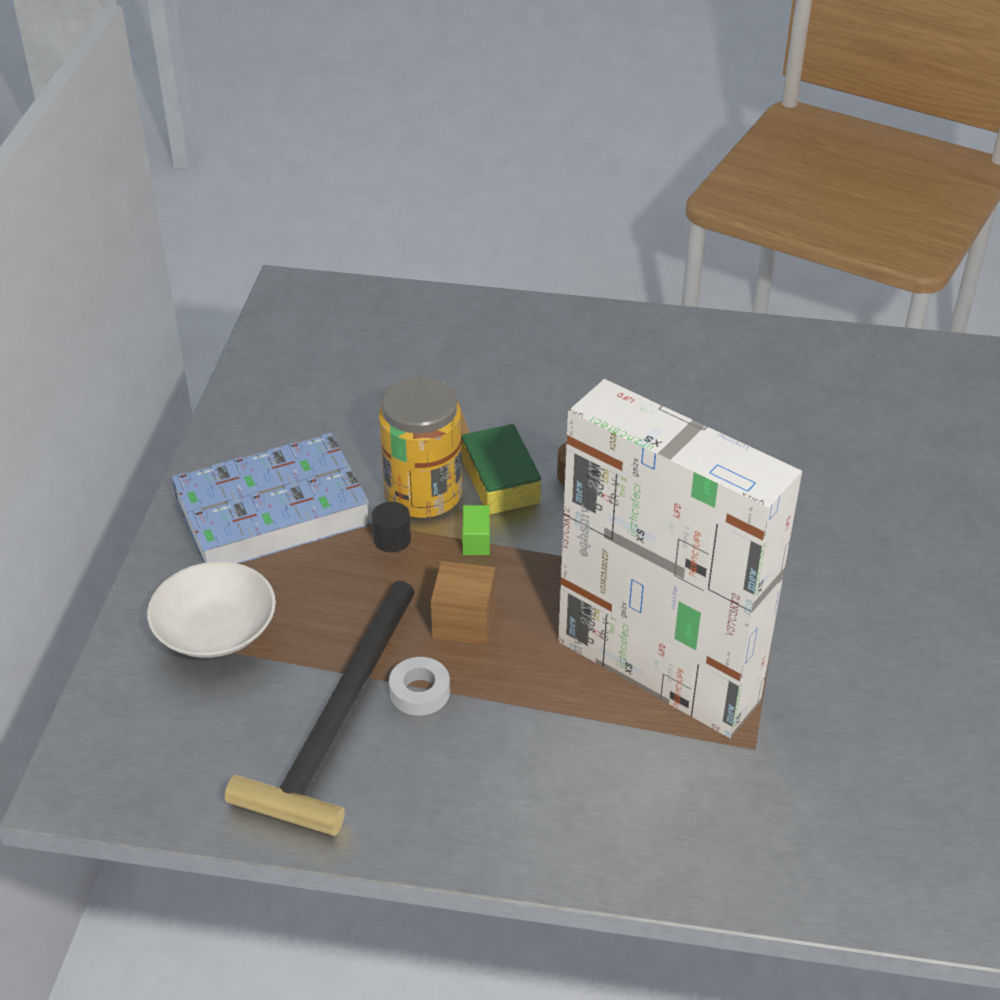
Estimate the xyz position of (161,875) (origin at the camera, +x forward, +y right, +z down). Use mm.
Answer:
(2177, -466, 517)

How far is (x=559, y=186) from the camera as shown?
3.450 m

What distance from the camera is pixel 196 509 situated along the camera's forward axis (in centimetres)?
173.3

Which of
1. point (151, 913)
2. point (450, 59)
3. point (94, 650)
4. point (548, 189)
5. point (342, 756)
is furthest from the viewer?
point (450, 59)

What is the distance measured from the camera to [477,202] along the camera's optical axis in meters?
3.403

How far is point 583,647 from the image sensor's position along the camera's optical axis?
1616 mm

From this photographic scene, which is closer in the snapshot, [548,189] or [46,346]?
[46,346]

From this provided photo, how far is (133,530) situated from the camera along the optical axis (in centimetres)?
216.0

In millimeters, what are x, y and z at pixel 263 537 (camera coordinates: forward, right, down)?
(1713, -256, 41)

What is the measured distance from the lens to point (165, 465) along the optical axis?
7.422 feet

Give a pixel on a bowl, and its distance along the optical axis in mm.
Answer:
(211, 609), 1666 mm

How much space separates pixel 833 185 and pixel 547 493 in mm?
1073

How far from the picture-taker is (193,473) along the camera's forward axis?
1.776 metres

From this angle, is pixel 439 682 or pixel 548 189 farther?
pixel 548 189

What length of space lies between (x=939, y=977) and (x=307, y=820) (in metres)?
0.581

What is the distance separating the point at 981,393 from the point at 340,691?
0.896 meters

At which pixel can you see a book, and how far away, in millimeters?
[271,501], 1743 millimeters

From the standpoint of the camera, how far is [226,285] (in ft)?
10.435

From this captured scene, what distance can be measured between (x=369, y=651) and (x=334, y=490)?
0.769 ft
